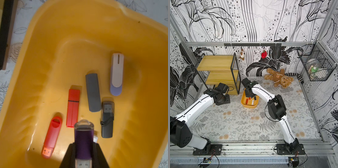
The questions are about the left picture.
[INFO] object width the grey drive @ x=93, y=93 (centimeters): 2
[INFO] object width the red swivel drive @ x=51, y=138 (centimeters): 2
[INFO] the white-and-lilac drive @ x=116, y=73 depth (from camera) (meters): 0.15
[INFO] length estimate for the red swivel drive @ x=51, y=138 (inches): 3
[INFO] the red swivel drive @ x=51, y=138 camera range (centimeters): 16
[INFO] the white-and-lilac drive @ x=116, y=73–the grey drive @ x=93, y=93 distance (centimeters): 4
